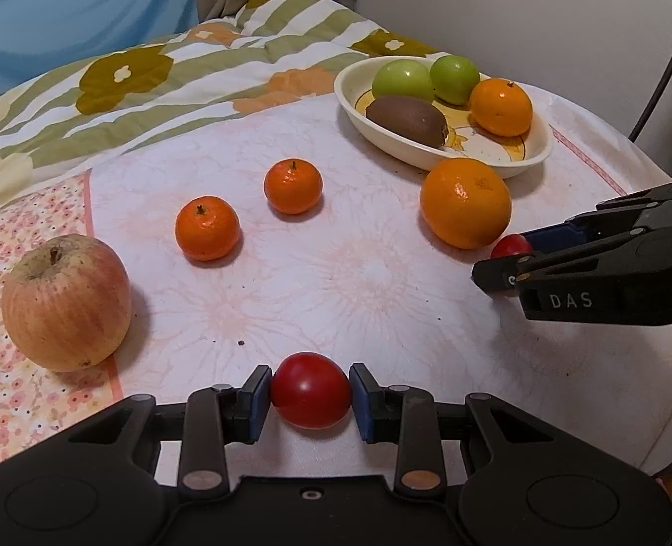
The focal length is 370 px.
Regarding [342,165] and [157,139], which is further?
[157,139]

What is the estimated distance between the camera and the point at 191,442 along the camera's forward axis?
72mm

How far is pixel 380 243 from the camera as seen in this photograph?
0.740 ft

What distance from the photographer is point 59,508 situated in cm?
3.9

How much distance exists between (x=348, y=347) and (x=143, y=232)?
0.152 m

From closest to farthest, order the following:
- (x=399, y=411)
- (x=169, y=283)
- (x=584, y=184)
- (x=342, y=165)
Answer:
(x=399, y=411) < (x=169, y=283) < (x=342, y=165) < (x=584, y=184)

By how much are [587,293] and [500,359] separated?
0.085 metres

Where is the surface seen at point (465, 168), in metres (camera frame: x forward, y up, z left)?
(0.207, 0.063, -0.078)

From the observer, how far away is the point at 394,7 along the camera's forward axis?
1.086 meters

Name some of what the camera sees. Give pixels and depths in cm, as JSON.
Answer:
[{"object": "round red tomato", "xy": [311, 387], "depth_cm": 13.2}]

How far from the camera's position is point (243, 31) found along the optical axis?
3.143 feet

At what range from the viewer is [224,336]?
0.182 metres

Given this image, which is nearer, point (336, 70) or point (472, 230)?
point (472, 230)

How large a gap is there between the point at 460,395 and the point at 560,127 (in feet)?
1.182

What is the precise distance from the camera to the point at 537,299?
5.31 inches

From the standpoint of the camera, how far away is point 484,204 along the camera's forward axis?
7.83 inches

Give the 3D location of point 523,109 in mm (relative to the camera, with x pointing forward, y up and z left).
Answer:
(276, 146, -168)

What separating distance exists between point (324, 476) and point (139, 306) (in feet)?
0.442
